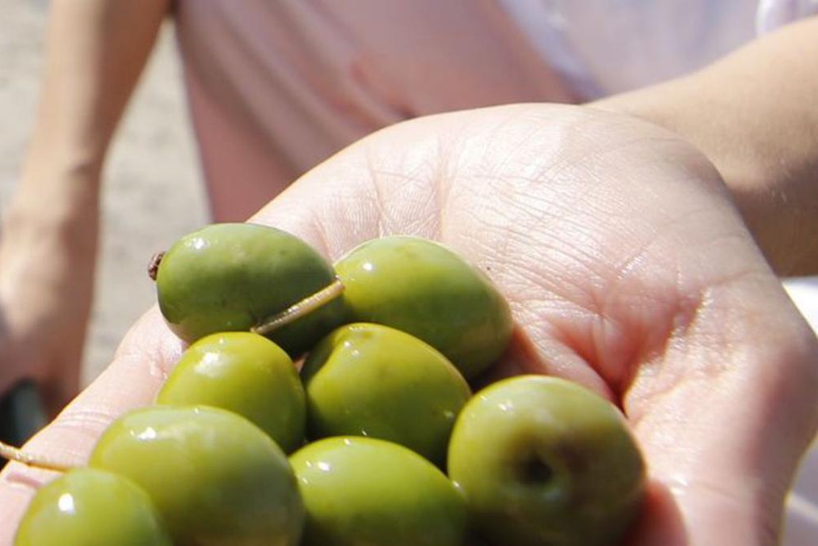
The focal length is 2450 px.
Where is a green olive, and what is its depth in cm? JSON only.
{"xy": [244, 284], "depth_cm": 34.3}
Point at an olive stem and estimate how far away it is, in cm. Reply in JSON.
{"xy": [300, 308], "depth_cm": 34.1}
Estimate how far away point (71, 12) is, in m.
0.483
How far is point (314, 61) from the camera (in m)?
0.447
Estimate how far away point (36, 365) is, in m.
0.457
